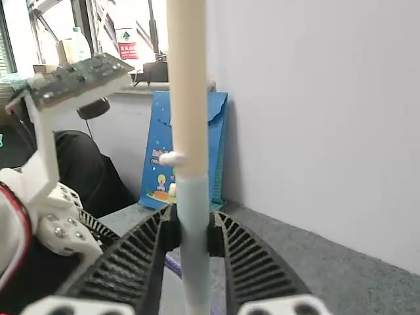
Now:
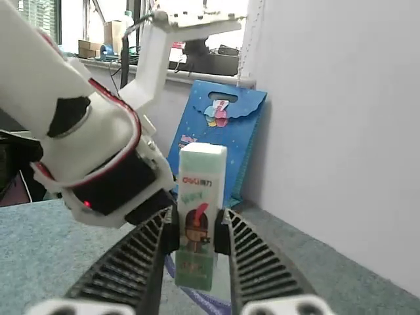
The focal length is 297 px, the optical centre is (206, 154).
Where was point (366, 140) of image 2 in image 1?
[330, 124]
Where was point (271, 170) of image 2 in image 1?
[247, 168]
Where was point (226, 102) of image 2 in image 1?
hidden
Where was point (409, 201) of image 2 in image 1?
[382, 177]
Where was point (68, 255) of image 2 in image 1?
hidden
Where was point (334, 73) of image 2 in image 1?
[286, 63]
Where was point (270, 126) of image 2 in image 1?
[237, 125]
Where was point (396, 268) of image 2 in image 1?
[383, 243]
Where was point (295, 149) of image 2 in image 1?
[266, 143]
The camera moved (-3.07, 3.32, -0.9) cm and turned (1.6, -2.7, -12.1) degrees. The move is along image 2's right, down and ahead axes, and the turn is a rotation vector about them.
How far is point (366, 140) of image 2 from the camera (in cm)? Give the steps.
Same point in image 1: (330, 124)
Lens distortion: small
Without the rotation = (330, 124) rotated by (-1.6, 2.7, 12.1) degrees = (349, 160)
Disparity in y = 160 - 140 = 20 px
Pixels from centre = 160 - 154 = 6 px
Depth = (focal length * move down - pixels from centre * move ahead) / disparity = (297 * 3.32 - 6 * (-0.9)) / 20 = (986.04 - (-5.4)) / 20 = 991.44 / 20 = 49.6 cm
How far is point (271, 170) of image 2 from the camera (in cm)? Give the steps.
Same point in image 1: (247, 168)
Lens distortion: small
Without the rotation = (247, 168) rotated by (-1.6, 2.7, 12.1) degrees = (257, 186)
Disparity in y = 186 - 170 = 16 px
Pixels from centre = 186 - 154 = 32 px
Depth = (focal length * move down - pixels from centre * move ahead) / disparity = (297 * 3.32 - 32 * (-0.9)) / 16 = (986.04 - (-28.8)) / 16 = 1014.84 / 16 = 63.4 cm
